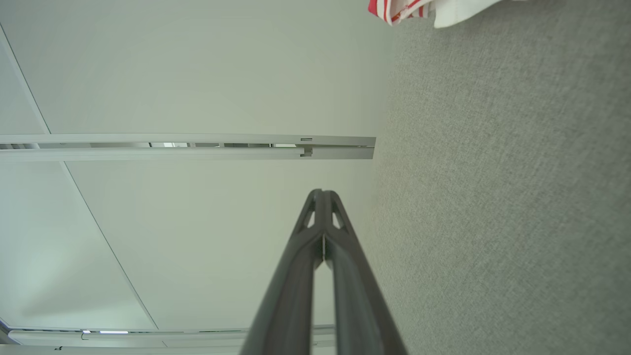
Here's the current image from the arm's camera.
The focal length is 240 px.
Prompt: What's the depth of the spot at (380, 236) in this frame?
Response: 385 millimeters

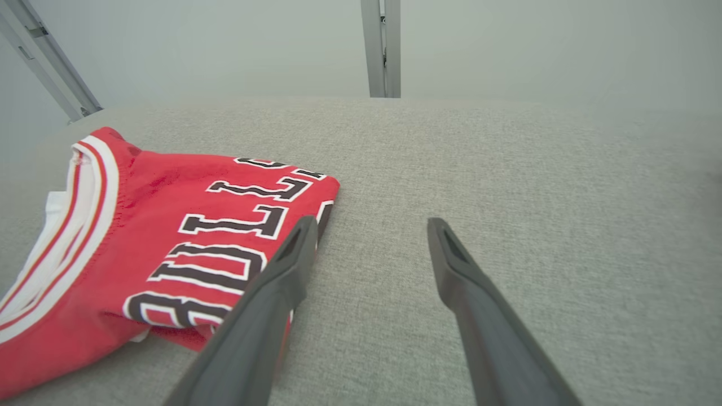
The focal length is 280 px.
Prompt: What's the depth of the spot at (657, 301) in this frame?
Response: 141 millimeters

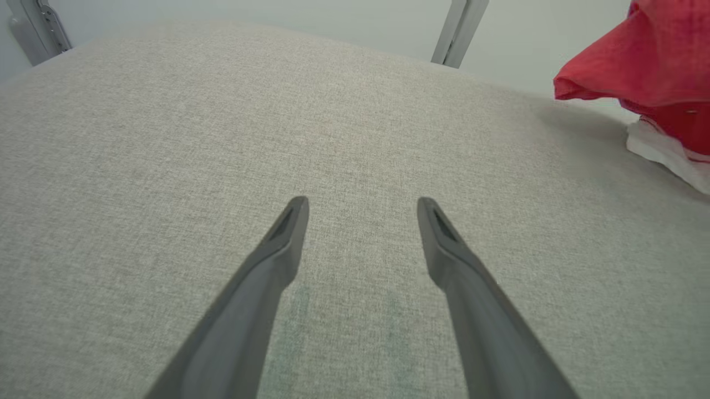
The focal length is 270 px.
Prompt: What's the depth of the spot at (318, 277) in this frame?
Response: 145 millimeters

